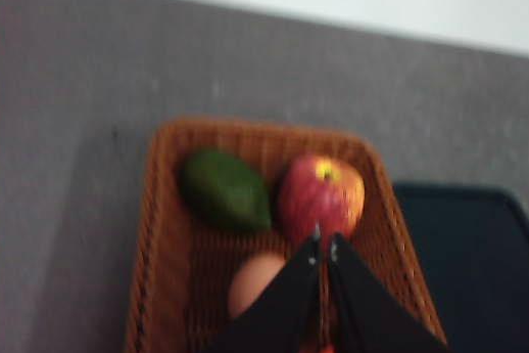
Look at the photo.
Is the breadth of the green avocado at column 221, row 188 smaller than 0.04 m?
no

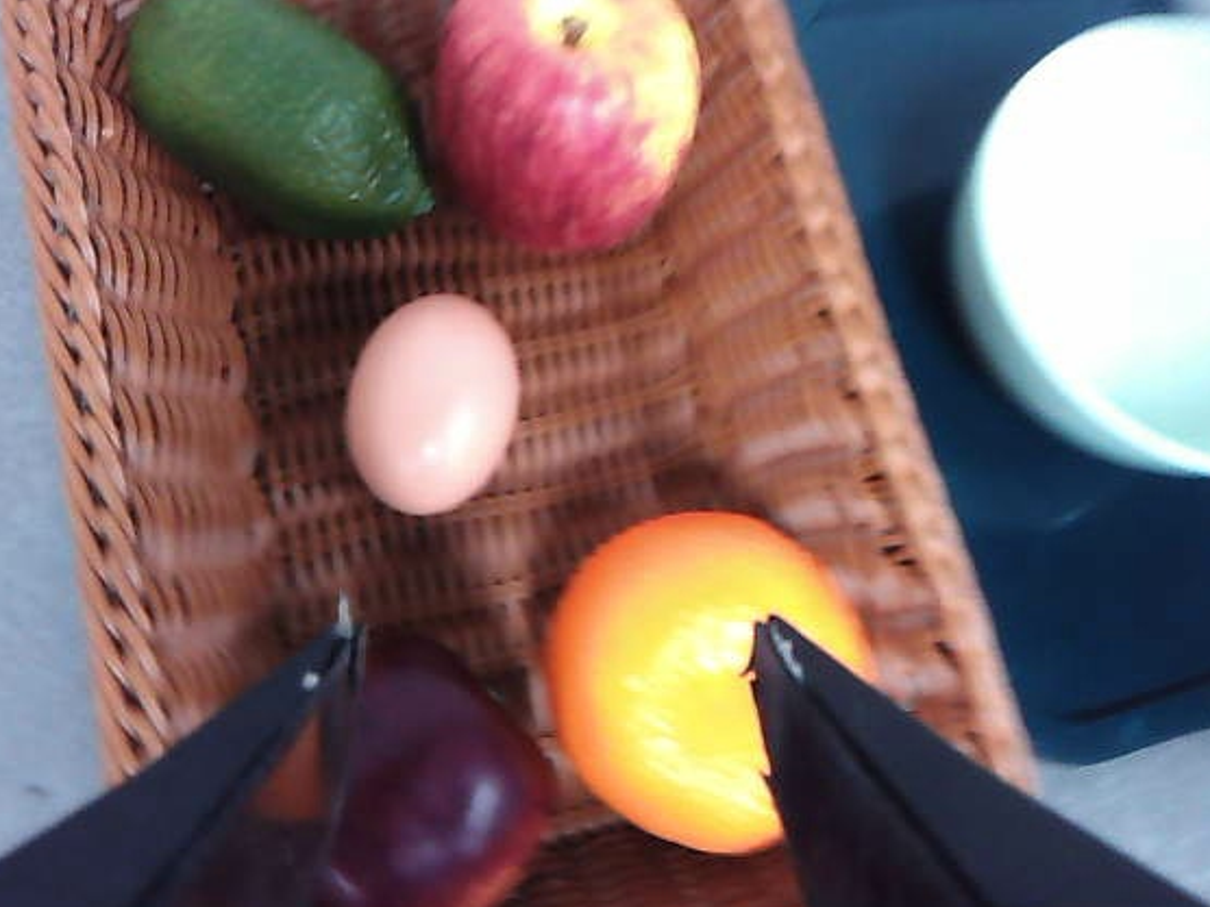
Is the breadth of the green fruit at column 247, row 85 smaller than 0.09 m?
yes

